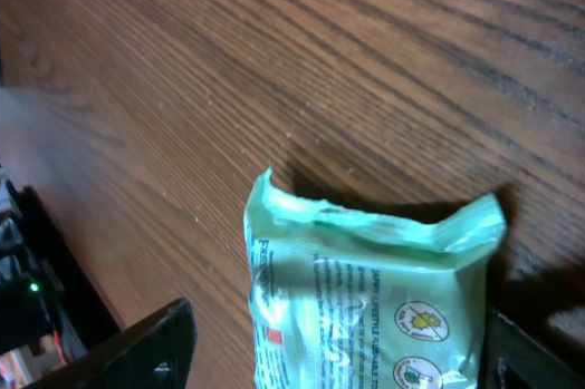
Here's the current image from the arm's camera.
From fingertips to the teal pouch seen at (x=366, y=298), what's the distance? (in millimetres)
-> 11 millimetres.
